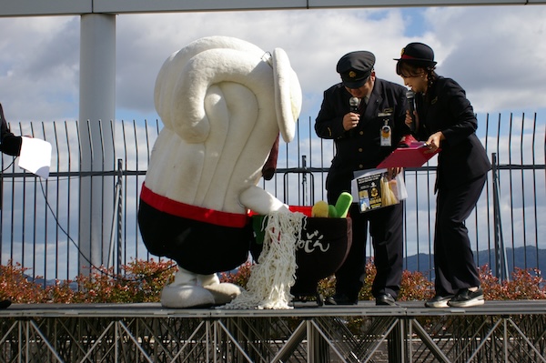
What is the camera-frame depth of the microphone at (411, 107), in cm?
560.0
